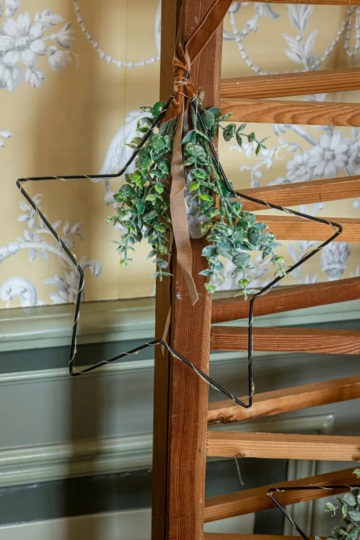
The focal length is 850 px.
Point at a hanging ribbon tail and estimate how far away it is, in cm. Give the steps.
Pixel: (181, 212)
Edge pixels: (182, 105), (193, 305)
Span in pixels = √((193 − 182)² + (305 − 105)²) = 200 px
True span ≈ 20.2 cm
Depth = focal length × true span ÷ span in pixels = 850 × 20.2 ÷ 200 = 85.8 cm
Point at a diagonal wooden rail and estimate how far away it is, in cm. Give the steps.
Pixel: (263, 498)
Edge pixels: (205, 512), (354, 475)
Span in pixels = √((354 − 205)² + (512 − 475)²) = 154 px
True span ≈ 20.5 cm
Depth = focal length × true span ÷ span in pixels = 850 × 20.5 ÷ 154 = 113.1 cm
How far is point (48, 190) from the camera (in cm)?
115.9
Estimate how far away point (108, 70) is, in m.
1.140
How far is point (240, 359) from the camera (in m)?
1.303
